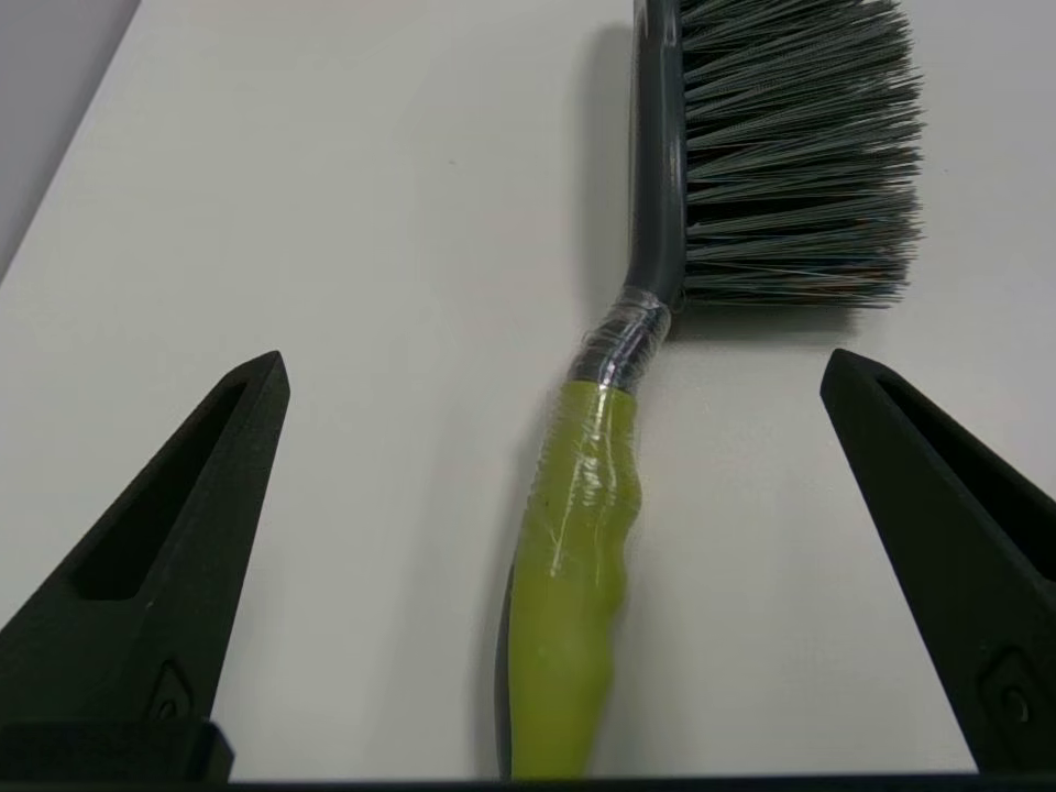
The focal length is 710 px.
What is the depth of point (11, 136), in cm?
27.0
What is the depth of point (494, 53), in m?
0.276
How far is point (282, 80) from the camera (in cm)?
28.9
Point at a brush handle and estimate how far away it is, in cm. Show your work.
Location: (585, 493)
Opposite edges: (512, 573), (623, 591)
Apparent size = sqrt((623 - 512)^2 + (591 - 573)^2) = 112 px
Real size: about 2.8 cm
Depth = focal length * real size / apparent size = 710 * 2.8 / 112 = 17.7 cm
